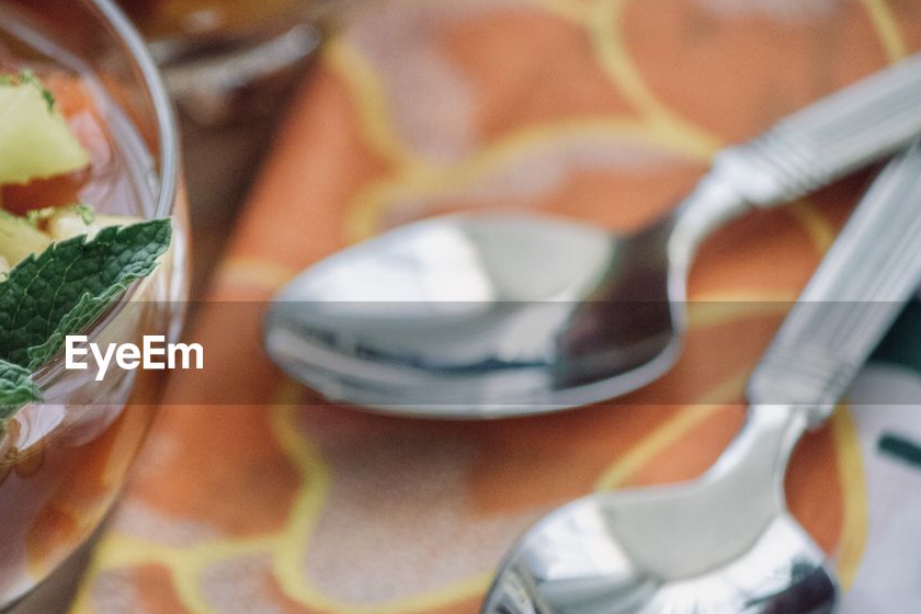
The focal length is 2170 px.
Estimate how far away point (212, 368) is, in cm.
32.1
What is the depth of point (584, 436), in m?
0.311
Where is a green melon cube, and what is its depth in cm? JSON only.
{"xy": [4, 131], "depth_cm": 26.1}
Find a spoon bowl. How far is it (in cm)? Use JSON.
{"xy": [484, 318], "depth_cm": 31.9}
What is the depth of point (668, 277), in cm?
32.2
